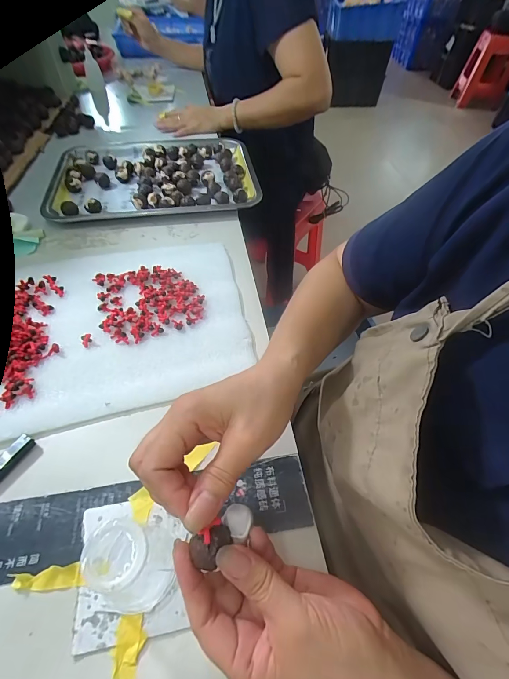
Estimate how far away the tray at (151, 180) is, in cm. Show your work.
Edges: (43, 197), (257, 179)
Actual span ≈ 38.8 cm
Span in the image = √((257 - 43)² + (197 - 179)²) = 215 px
Focal length ≈ 330 px
Distance from the camera = focal length · actual span / span in the image = 330 · 38.8 / 215 = 59.6 cm
